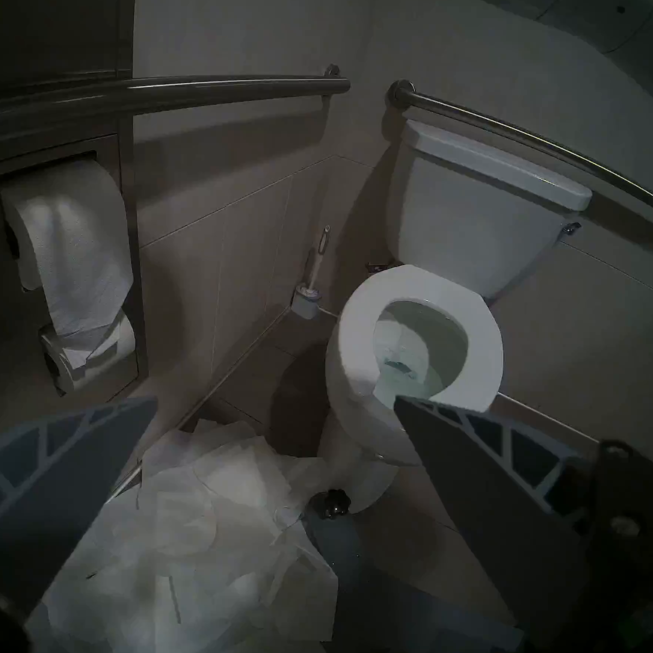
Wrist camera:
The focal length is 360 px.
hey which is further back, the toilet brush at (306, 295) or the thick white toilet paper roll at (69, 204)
toilet brush

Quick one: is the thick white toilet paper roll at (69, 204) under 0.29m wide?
yep

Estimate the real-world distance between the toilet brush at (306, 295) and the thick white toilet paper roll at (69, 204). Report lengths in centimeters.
109.5

